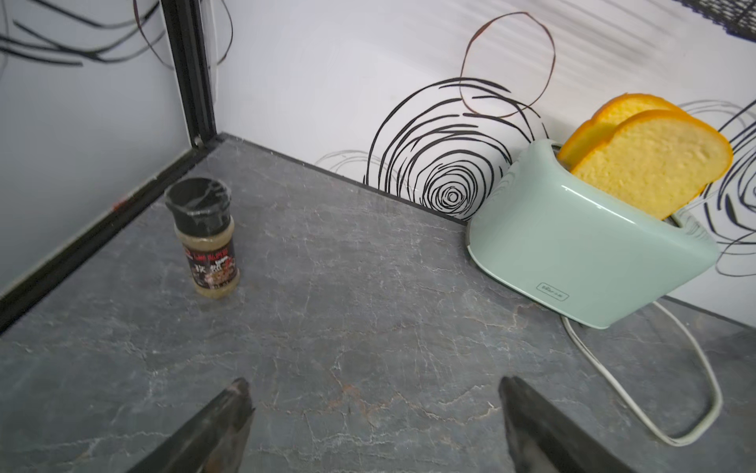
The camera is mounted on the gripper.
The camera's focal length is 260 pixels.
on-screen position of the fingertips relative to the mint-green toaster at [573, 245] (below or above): below
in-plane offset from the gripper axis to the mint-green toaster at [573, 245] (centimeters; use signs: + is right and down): 21.3, 4.7
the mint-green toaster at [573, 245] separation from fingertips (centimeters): 28.8
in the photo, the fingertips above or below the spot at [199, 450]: above
